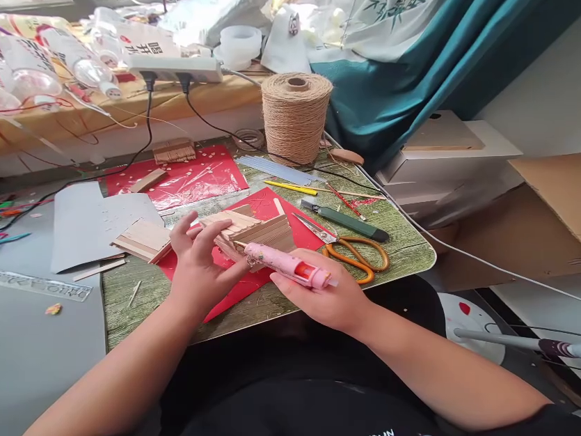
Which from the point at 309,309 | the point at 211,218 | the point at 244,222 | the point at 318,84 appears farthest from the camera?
the point at 318,84

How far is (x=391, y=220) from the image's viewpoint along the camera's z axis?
1.493 feet

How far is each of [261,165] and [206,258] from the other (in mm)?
358

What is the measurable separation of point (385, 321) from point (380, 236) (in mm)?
221

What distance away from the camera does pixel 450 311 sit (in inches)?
37.63

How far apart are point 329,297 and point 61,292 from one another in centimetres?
46.0

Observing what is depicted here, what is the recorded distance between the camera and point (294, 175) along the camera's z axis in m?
0.521

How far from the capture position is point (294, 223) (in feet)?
1.432

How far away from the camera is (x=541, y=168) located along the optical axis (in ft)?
2.130

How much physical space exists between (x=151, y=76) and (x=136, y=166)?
24.5cm

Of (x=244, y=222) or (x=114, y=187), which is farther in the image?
(x=114, y=187)

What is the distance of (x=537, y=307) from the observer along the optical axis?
2.640ft

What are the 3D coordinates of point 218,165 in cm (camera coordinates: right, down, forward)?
(-17.7, -17.0, 53.8)

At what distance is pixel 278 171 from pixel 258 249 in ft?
1.128

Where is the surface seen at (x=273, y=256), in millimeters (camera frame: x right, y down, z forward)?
(-19, 53, 229)

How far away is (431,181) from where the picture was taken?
75.1 centimetres

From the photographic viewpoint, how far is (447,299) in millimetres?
995

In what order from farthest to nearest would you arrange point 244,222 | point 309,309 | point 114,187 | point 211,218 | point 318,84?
point 114,187 → point 318,84 → point 211,218 → point 244,222 → point 309,309

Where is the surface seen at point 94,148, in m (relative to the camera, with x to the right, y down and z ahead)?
(-0.485, -0.229, 0.536)

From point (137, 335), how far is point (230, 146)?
0.543m

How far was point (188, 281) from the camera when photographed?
265 millimetres

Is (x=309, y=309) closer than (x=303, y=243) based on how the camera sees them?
Yes
